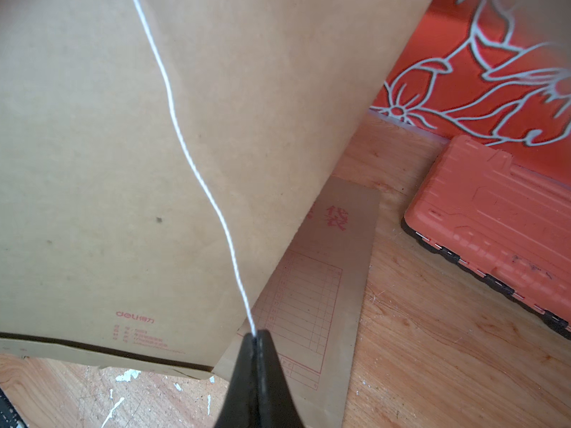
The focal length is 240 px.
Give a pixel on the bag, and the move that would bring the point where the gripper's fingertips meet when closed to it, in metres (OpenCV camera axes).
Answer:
[70,167], offset (-0.081, -0.067, -0.004)

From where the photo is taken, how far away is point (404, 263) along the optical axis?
39.8 cm

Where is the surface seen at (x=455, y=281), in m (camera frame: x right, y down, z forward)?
(0.249, 0.093, 0.392)

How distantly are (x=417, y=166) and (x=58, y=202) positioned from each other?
52.5cm

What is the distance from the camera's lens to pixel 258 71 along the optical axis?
90mm

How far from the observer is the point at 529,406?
331 mm

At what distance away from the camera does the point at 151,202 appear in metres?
0.110

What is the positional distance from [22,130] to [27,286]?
0.090 metres

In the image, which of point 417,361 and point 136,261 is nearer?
point 136,261

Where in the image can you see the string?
[181,141]

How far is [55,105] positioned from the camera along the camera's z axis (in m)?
0.079

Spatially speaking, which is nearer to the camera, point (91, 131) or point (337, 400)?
point (91, 131)

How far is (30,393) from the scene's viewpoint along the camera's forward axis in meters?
0.283

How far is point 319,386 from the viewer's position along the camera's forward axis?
1.048 feet

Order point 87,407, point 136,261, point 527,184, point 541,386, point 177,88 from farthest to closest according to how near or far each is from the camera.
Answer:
point 527,184 → point 541,386 → point 87,407 → point 136,261 → point 177,88

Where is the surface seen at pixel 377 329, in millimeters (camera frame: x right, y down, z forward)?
(125, 149, 355)

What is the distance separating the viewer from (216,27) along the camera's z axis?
7.9 cm

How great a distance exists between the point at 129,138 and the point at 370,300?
0.366 m

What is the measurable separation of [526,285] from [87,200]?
1.537ft
